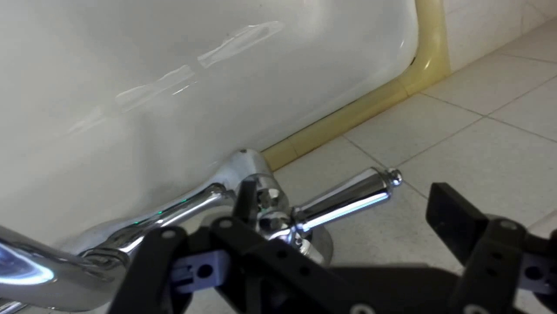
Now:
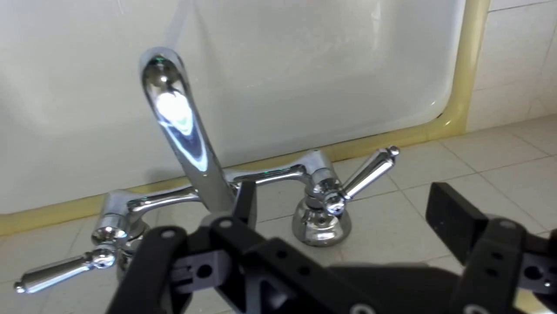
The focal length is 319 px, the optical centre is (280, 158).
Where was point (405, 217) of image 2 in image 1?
[407, 207]
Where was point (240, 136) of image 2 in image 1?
[171, 160]
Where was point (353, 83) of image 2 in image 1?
[300, 56]
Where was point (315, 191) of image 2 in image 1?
hidden
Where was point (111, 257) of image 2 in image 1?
out of view
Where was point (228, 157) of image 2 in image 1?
[159, 192]
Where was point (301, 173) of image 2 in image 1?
[219, 195]
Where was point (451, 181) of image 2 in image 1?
[455, 139]
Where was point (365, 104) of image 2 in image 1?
[318, 75]
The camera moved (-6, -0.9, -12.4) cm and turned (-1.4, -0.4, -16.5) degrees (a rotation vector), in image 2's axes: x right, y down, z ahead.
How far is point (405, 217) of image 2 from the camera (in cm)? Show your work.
Match in image 1: (407, 207)
Lens distortion: small
Corrected for the turn = (407, 207) rotated by (1.4, 0.4, 16.5) degrees = (391, 234)
Parallax in y = 234 − 217 = 17 px
Pixels from centre = 234 − 158 = 76 px
Depth = (focal length × move down − pixels from centre × move ahead) / parallax = (319 × (-0.9) − 76 × (-12.4)) / 17 = (-287.1 − (-942.4)) / 17 = 655.3 / 17 = 38.5 cm
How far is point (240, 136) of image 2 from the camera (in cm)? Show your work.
Match in image 1: (171, 160)
Lens distortion: small
Corrected for the turn = (171, 160) rotated by (1.4, 0.4, 16.5) degrees = (178, 122)
Parallax in x = 178 − 240 = -62 px
Pixels from centre = 178 − 280 = -102 px
Depth = (focal length × move right − pixels from centre × move ahead) / parallax = (319 × (-6) − (-102) × (-12.4)) / (-62) = (-1914 − 1264.8) / (-62) = -3178.8 / (-62) = 51.3 cm
